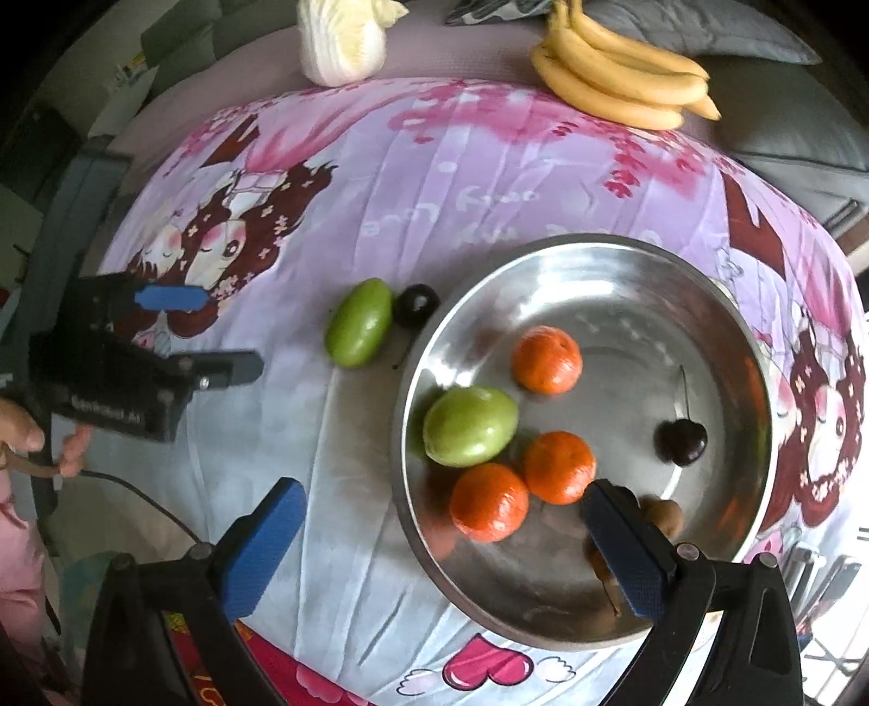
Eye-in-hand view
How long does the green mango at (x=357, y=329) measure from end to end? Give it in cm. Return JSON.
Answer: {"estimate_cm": 5.6}
